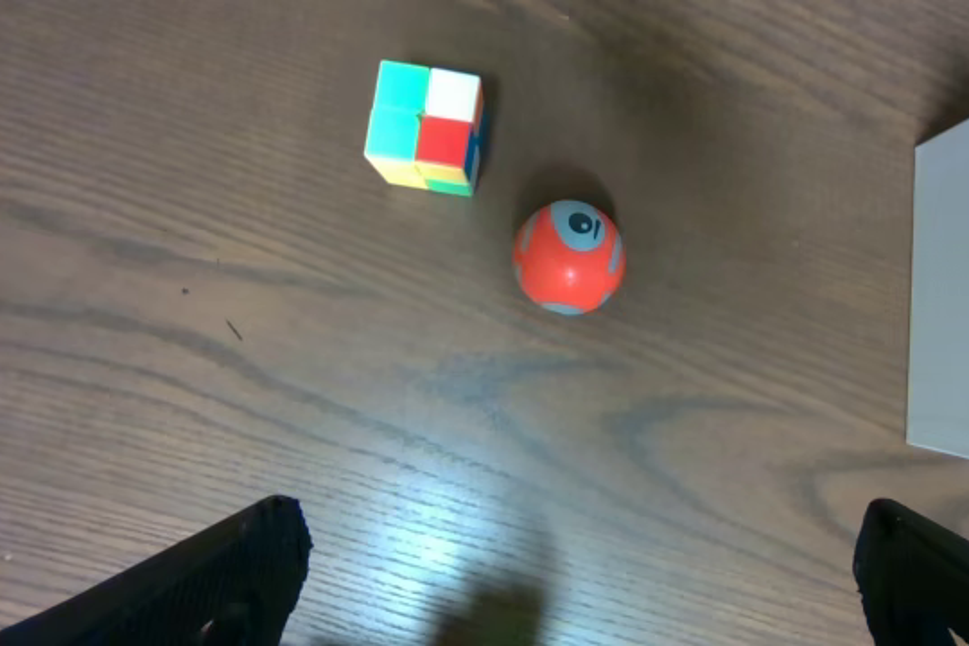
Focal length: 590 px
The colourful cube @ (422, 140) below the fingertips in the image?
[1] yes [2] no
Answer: [2]
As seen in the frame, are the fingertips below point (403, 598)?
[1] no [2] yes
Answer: [1]
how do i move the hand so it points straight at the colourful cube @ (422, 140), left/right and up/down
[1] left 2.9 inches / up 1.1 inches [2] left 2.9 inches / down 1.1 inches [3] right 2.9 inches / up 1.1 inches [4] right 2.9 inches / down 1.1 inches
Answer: [1]
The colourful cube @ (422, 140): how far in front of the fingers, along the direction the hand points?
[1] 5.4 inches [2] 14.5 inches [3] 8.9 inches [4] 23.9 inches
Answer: [3]
